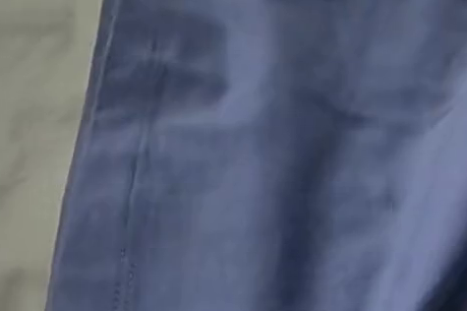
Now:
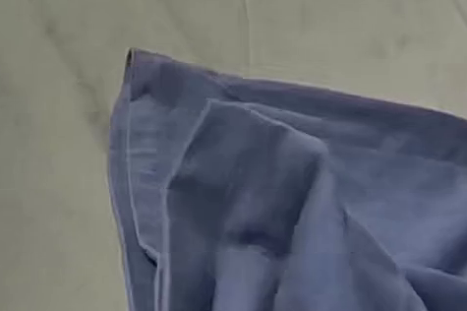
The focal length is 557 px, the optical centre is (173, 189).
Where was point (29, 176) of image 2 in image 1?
out of view
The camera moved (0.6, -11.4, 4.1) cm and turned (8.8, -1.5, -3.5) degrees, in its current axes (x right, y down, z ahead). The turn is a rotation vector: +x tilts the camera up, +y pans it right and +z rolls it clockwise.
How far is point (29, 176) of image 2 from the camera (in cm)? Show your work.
In image 1: out of view, so can't triangulate
Depth ≈ 24.0 cm
